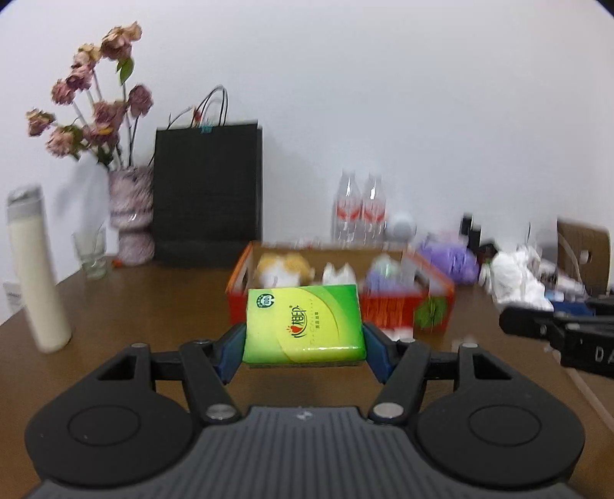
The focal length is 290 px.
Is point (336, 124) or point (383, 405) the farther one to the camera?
point (336, 124)

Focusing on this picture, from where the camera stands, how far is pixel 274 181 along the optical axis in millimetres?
695

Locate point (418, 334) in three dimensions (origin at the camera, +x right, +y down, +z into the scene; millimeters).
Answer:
(167, 114, 391)

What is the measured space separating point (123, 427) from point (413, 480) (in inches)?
2.38

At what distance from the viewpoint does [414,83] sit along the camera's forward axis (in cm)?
62.1

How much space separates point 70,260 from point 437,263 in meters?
1.089

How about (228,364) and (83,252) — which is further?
(83,252)

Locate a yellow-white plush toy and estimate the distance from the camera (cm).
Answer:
[284, 267], 50.9 cm

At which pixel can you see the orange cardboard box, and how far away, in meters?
(399, 311), 0.377 meters

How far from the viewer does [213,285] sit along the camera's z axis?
1.784 ft

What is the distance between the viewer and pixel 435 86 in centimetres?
62.2

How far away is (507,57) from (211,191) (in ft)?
3.269

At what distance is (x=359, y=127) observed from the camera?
2.160 feet

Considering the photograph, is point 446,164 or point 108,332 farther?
point 446,164

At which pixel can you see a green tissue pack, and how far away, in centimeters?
(303, 323), 14.3 centimeters

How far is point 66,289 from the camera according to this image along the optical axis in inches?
17.84

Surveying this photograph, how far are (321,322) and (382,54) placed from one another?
0.748 metres

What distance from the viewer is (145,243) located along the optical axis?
2.058 feet

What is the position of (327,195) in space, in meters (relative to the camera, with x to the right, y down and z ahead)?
(0.054, -0.157, 0.710)

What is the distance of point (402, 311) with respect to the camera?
1.241 ft
